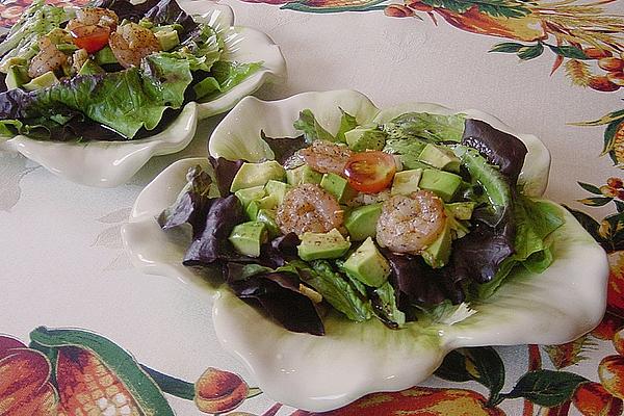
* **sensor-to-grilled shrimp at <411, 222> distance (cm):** 57.7
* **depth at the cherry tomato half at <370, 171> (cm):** 60.7
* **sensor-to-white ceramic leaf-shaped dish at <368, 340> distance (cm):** 55.5
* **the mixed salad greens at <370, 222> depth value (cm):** 59.0
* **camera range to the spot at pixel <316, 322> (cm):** 56.3
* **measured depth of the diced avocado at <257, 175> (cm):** 62.4
